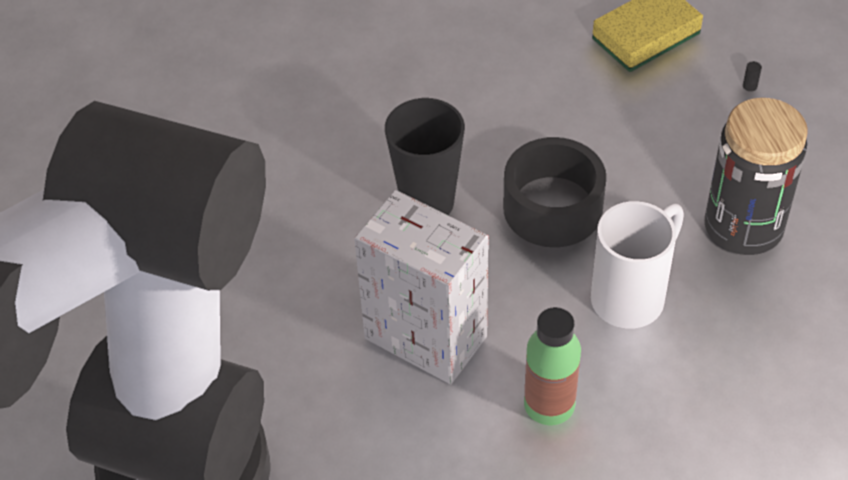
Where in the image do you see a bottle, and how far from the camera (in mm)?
(552, 368), 1182 mm

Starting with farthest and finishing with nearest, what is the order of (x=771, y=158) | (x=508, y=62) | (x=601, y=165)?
(x=508, y=62)
(x=601, y=165)
(x=771, y=158)

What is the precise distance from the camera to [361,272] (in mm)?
1227

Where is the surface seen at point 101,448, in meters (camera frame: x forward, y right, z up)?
(1.123, -0.246, -0.159)

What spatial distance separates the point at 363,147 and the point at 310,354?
24.6 centimetres

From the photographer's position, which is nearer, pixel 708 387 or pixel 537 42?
pixel 708 387

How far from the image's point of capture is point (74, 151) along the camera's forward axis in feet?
3.248

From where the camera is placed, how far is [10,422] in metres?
1.267

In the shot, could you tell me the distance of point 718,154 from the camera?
4.245 feet

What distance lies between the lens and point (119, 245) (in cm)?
99.1

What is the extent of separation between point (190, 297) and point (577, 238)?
44.6 centimetres

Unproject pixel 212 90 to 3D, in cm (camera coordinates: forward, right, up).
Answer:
(150.2, -21.6, 15.3)

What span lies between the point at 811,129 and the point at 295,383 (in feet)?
1.872

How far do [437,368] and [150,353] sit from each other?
0.296 meters

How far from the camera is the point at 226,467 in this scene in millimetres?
1143

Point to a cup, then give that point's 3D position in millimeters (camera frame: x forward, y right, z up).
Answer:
(426, 137), at (1373, 2, 96)

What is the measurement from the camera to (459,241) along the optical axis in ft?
3.897

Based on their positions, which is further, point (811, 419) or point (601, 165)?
point (601, 165)

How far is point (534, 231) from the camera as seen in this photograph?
1.355 m
